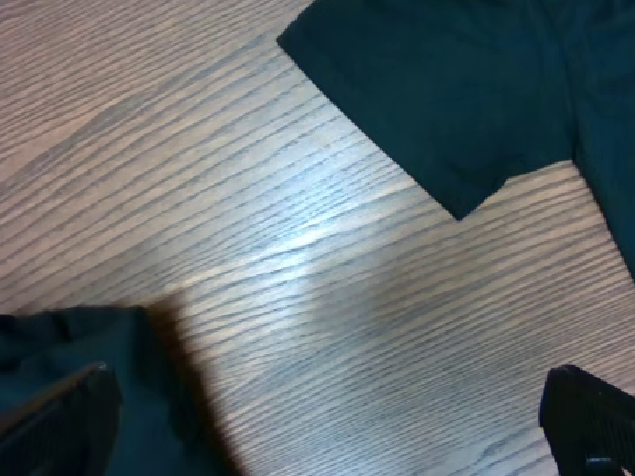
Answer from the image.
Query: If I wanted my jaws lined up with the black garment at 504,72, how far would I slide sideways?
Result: Probably 10.2 centimetres right.
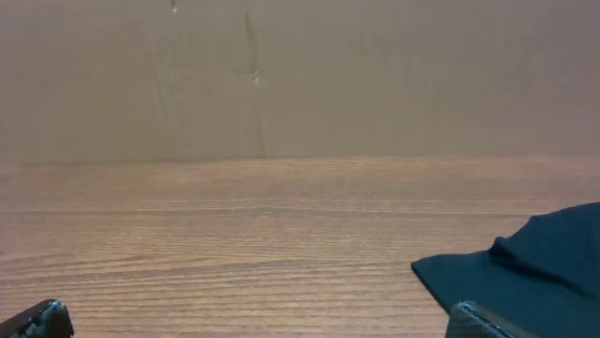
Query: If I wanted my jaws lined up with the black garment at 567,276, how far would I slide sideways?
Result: Probably 25.9 centimetres right.
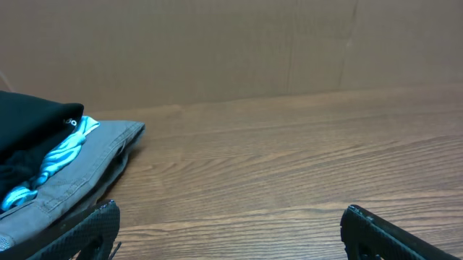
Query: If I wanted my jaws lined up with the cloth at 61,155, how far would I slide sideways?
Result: Probably 22.9 centimetres left.
